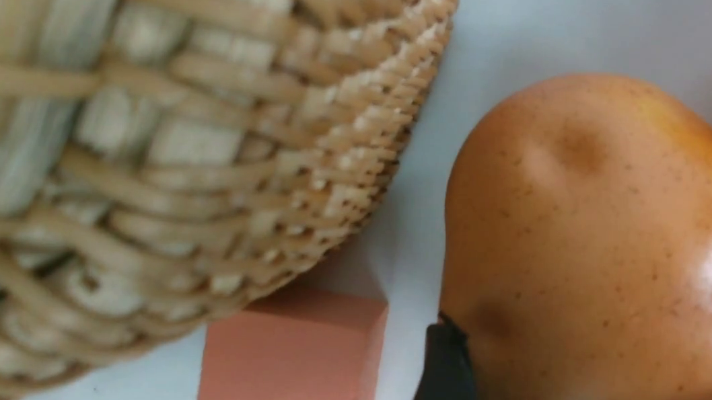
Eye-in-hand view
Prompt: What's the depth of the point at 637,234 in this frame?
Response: Relative to the camera, the point at 637,234 sits at a depth of 9.3 centimeters.

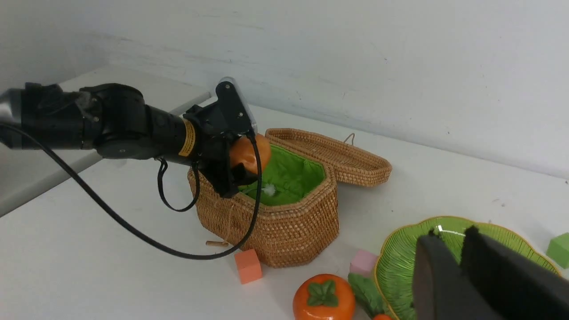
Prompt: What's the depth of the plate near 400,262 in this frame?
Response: Relative to the camera, the plate near 400,262 sits at a depth of 63.7 centimeters.

